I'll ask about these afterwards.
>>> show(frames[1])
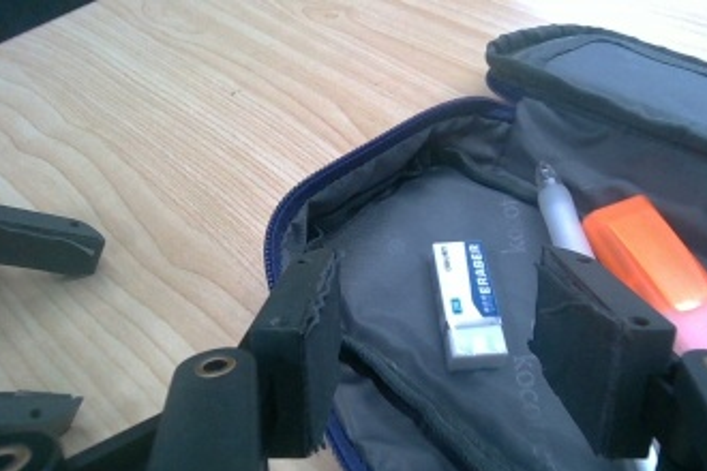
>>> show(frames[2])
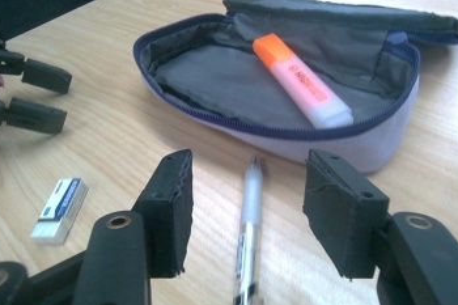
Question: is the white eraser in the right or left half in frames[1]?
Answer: right

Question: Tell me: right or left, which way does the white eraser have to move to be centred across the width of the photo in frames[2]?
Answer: right

